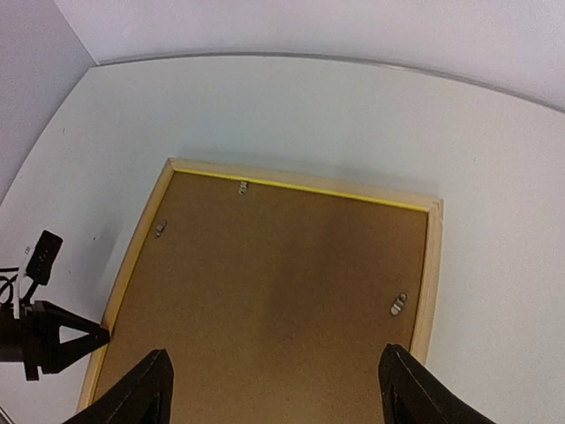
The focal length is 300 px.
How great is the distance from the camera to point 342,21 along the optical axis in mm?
405

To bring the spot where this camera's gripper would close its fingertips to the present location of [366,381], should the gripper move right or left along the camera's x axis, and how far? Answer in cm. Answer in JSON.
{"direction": "right", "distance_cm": 8.2}

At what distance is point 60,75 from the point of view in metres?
0.565

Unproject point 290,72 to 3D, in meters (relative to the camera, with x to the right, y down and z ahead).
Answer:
(0.020, -0.201, 0.406)

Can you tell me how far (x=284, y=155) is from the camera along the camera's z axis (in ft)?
1.139

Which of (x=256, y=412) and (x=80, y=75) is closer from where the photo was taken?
(x=256, y=412)

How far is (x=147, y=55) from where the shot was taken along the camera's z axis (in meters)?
0.536

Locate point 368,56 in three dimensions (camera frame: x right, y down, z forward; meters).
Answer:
(0.139, -0.234, 0.403)

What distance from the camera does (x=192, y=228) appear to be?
33.0 cm

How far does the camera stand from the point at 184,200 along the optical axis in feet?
1.139

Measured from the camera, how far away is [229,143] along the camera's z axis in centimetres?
37.0

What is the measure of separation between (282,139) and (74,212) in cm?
31.7

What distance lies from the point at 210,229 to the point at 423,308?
9.16 inches

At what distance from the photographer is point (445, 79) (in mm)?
357

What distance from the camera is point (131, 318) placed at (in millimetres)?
298

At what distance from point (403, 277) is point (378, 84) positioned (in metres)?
0.256

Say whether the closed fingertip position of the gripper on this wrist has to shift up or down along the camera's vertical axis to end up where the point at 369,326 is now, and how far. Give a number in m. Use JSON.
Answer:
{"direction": "down", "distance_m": 0.052}

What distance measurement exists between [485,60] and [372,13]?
0.656 ft

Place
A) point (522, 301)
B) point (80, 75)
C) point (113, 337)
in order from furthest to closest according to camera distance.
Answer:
point (80, 75), point (113, 337), point (522, 301)

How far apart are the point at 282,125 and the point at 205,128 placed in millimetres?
106

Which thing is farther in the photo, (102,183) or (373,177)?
(102,183)

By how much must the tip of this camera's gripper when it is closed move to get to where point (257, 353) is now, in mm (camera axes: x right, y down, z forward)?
(-17, 80, 169)

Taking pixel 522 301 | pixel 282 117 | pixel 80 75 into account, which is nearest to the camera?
pixel 522 301

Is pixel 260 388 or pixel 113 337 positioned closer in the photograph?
pixel 260 388

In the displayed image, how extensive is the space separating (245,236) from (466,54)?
438 millimetres

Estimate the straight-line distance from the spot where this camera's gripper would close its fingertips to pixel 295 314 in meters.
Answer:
0.185

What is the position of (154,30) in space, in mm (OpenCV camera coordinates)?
(-245, -367, 504)
